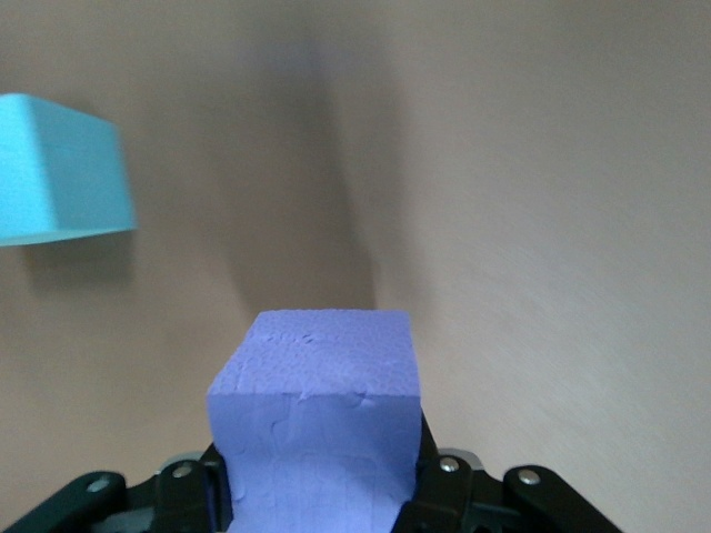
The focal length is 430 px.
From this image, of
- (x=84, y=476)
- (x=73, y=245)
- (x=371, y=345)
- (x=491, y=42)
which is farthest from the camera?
(x=73, y=245)

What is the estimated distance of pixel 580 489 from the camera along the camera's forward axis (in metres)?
0.222

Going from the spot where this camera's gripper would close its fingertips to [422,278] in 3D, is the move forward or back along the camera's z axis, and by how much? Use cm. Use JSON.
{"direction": "forward", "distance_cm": 5.7}

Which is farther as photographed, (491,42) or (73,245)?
(73,245)

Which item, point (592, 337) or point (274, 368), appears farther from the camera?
point (592, 337)

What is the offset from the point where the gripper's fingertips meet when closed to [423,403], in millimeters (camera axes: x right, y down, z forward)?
(46, 13, 66)

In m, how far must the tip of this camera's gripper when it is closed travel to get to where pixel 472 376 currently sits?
0.092

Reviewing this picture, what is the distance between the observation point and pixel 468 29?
0.203 meters

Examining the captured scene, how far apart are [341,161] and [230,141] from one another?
0.061 m

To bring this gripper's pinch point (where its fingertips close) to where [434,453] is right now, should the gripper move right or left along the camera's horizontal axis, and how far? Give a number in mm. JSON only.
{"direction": "right", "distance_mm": 32}

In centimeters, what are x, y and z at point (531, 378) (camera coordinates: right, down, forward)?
(8.9, 5.6, 21.9)

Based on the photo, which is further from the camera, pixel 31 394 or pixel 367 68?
pixel 31 394

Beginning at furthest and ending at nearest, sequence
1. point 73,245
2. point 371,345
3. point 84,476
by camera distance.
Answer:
point 73,245 > point 371,345 > point 84,476

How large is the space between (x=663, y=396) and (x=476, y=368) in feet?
0.300

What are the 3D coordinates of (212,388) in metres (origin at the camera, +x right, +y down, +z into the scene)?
(-0.038, 0.032, 0.113)

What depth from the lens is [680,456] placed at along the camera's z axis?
0.698 feet

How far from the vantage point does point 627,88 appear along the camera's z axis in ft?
0.641

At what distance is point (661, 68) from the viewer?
0.192 metres

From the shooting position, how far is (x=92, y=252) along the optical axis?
0.247 m

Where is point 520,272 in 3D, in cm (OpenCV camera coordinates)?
(8.1, 0.2, 21.3)

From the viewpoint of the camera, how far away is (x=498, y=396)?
0.731ft

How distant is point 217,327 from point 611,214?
0.695ft

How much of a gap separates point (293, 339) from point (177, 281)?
13.1 cm

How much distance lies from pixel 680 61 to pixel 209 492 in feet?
0.816

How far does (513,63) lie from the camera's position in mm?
201

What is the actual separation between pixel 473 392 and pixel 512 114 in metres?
0.140

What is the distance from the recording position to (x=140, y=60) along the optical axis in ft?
0.753
